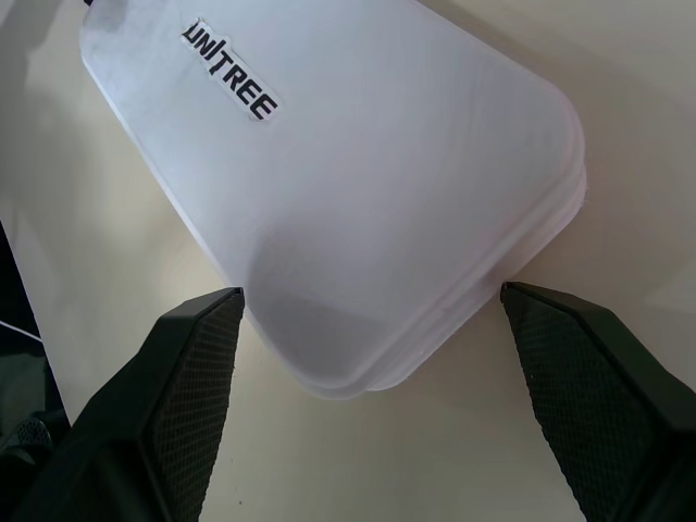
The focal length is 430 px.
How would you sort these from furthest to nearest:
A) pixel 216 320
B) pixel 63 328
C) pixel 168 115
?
pixel 63 328 → pixel 168 115 → pixel 216 320

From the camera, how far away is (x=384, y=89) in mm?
104

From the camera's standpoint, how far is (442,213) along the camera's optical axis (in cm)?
9.0

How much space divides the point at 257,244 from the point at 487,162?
0.06 m

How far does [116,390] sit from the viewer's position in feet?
0.20

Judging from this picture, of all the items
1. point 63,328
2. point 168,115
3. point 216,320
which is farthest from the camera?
point 63,328

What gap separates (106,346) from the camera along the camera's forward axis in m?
0.19

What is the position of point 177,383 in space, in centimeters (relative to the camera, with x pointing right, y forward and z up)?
(-2.4, 6.3, -1.8)

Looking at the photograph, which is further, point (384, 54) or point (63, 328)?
point (63, 328)

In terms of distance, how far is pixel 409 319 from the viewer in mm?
88

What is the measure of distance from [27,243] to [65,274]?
5.0 centimetres

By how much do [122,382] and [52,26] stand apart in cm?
30.4

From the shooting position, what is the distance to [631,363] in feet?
0.21

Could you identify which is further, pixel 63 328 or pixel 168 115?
pixel 63 328

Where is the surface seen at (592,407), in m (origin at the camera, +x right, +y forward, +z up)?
(0.040, 0.068, -0.023)

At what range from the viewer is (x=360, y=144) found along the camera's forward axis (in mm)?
104

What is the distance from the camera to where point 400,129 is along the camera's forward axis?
0.10m

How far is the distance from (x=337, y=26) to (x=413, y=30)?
23mm

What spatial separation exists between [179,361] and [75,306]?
17.7 centimetres

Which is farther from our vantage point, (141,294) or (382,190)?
(141,294)

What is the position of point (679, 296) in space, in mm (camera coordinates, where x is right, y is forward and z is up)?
(70, 89, -7)

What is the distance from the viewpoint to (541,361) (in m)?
0.08

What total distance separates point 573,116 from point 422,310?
0.05 m
